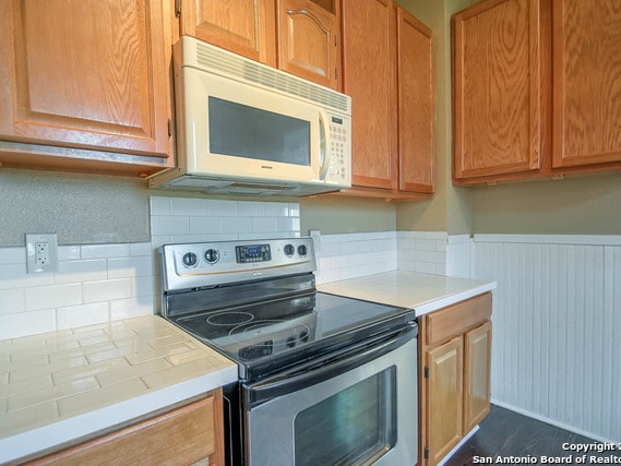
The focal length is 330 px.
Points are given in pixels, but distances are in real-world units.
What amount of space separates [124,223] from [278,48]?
0.87 m

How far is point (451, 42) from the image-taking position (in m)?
2.07

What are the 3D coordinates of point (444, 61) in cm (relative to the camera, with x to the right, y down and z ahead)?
(81, -103, 204)

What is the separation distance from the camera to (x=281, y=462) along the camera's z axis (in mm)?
860

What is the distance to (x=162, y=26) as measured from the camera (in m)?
0.98

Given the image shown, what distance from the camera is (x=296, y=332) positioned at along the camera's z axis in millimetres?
1060

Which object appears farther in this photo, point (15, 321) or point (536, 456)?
point (536, 456)

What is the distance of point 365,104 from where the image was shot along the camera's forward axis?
5.43 ft

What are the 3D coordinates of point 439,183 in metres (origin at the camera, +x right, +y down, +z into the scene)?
(0.80, -0.31, 2.11)

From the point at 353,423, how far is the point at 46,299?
43.2 inches

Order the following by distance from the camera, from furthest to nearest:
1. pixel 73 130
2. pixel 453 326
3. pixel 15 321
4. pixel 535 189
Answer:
pixel 535 189, pixel 453 326, pixel 15 321, pixel 73 130

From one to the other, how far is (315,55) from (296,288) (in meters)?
1.04

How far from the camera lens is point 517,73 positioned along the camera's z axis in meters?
1.81

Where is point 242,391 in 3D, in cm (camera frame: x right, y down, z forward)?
(-16, 38, 80)

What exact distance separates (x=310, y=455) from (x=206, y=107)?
108cm

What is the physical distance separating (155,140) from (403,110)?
1391 millimetres

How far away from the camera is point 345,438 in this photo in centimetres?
111

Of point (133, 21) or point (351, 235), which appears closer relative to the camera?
point (133, 21)

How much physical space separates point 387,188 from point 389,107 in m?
0.43

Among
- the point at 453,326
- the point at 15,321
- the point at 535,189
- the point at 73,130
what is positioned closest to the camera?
the point at 73,130

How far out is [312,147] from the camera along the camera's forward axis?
4.10 ft

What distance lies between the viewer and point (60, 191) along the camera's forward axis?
108cm
